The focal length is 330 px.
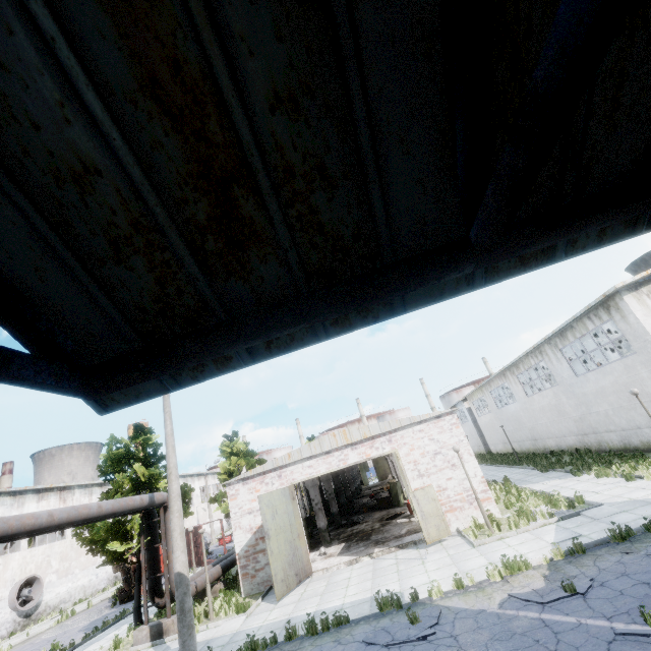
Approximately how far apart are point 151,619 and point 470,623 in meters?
17.1

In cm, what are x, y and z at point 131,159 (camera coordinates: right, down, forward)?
(-52, -44, 87)

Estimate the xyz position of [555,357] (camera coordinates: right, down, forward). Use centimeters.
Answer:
(1645, 229, 2323)

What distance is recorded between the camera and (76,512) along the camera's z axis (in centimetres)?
1068

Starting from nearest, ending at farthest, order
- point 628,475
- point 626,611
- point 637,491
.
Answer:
point 626,611
point 637,491
point 628,475

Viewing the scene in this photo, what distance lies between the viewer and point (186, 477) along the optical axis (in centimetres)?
5019

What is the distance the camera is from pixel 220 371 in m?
1.31

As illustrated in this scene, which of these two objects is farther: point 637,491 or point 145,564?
point 145,564

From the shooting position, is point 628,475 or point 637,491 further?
point 628,475

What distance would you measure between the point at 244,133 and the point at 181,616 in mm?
13134

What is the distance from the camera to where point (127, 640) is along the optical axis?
1437cm

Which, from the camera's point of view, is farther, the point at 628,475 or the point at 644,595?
the point at 628,475

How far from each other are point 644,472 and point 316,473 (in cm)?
1417

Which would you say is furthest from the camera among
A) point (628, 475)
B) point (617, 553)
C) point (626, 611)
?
point (628, 475)

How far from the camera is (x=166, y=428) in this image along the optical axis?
11.8 meters

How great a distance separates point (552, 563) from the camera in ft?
29.9

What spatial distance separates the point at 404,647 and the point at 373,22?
34.7ft

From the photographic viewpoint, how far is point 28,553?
26328 mm

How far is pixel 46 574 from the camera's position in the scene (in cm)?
2706

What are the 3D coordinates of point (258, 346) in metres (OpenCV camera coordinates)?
(-0.26, 0.08, 1.27)

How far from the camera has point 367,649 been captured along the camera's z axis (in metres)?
7.80

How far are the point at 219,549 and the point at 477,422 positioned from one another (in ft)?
122

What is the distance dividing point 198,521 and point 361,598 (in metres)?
48.5
